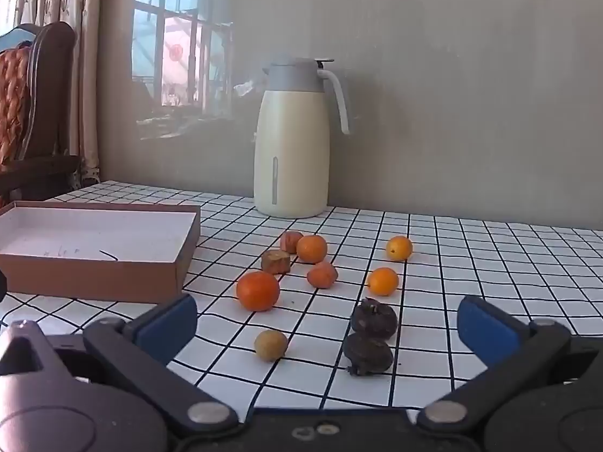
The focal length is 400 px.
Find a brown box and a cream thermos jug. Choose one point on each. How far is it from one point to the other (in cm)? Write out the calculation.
Brown box: pixel (70, 237), depth ~ 50.7 cm
Cream thermos jug: pixel (292, 139), depth ~ 65.4 cm
Difference in the image plane ~ 35.8 cm
Depth difference = 65.4 - 50.7 = 14.7 cm
Total distance = sqrt(difference in the image plane**2 + depth difference**2) = sqrt(35.8**2 + 14.7**2) = 38.7 cm
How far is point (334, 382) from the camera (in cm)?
28.5
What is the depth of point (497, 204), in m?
0.73
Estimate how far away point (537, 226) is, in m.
0.69
